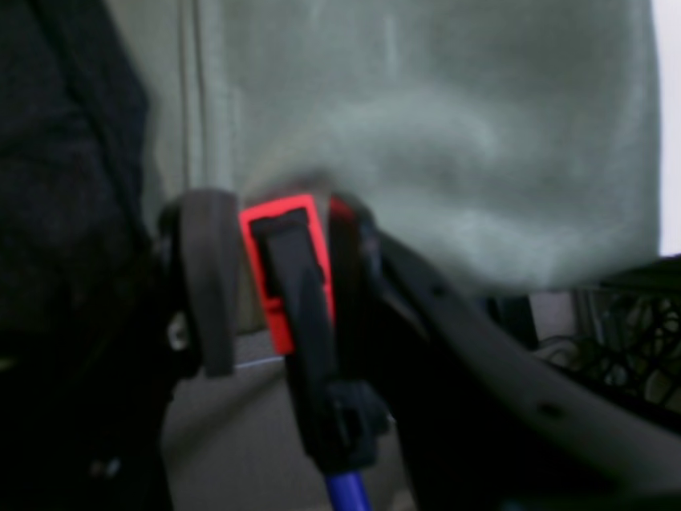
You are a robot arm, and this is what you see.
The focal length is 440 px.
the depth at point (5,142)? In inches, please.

6 inches.

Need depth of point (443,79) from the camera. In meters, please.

0.17 meters.

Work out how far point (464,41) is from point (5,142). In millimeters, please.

175 millimeters.

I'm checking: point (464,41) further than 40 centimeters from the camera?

No.

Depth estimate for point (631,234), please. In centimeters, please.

18 centimeters.

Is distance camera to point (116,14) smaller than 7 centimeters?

No.

